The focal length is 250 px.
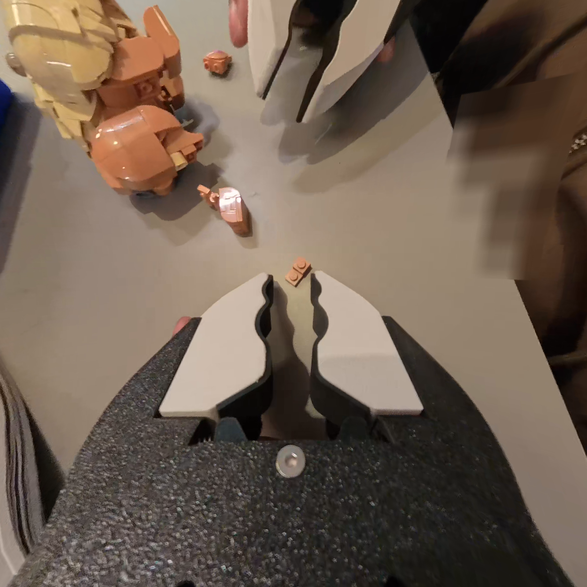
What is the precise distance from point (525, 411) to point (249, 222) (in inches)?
7.25

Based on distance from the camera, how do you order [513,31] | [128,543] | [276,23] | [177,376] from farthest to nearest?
[513,31], [276,23], [177,376], [128,543]

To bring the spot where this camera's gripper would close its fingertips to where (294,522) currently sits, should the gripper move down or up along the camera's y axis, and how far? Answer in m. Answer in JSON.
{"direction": "down", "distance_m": 0.049}

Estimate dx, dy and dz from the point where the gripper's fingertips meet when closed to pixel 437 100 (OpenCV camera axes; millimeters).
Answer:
(98, -121, 22)

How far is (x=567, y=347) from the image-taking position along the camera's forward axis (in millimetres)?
139

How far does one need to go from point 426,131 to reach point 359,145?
44 millimetres

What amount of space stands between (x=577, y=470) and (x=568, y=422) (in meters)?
0.021

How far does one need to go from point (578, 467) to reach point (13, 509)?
264mm

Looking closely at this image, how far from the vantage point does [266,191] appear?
165mm

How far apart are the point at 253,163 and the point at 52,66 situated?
0.103 meters

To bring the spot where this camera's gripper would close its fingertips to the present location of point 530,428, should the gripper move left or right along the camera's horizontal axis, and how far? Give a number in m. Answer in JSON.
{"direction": "right", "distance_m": 0.118}

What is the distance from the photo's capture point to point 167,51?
13.7cm

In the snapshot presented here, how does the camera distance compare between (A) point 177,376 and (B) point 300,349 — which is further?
(B) point 300,349

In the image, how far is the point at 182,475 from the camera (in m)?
0.048

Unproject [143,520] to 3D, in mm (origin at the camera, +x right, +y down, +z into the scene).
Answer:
(-26, 39, 42)

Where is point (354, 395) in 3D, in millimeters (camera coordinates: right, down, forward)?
(16, 27, 67)

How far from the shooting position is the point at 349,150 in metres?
0.165

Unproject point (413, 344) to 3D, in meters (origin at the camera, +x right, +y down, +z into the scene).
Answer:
(0.040, 0.017, 0.082)

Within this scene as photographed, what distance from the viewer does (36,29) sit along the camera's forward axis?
0.352 feet

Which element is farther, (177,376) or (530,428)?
(530,428)

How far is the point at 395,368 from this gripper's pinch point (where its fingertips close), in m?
0.083

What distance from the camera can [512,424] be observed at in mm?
123

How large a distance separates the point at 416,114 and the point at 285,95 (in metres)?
0.093

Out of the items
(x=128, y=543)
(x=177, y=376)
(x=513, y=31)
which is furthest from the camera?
(x=513, y=31)

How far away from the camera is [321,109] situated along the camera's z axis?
0.138 meters

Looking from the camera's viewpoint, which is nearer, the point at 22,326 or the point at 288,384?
the point at 288,384

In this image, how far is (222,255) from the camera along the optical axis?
15.8 cm
